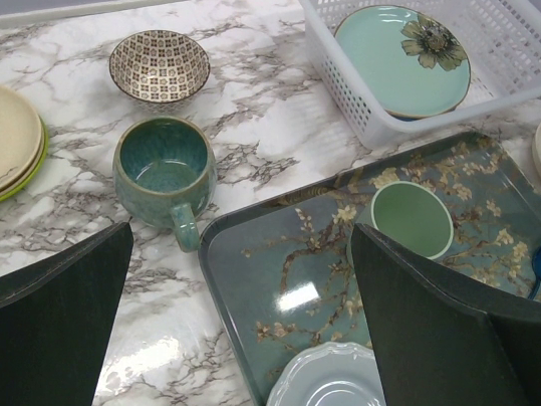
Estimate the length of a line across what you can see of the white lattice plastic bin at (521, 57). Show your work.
True size ≈ 33.2 cm
Edges: (317, 69), (532, 5)
Size in the image = √((532 - 317)² + (69 - 5)²) = 224 px
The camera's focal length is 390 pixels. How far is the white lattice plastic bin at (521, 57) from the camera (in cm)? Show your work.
Distance from the camera = focal length · true size / size in the image = 390 · 33.2 / 224 = 57.8 cm
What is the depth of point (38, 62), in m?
0.515
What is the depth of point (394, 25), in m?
0.578
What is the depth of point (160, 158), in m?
0.454
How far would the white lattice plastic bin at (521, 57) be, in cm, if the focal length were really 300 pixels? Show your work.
Distance from the camera = focal length · true size / size in the image = 300 · 33.2 / 224 = 44.5 cm
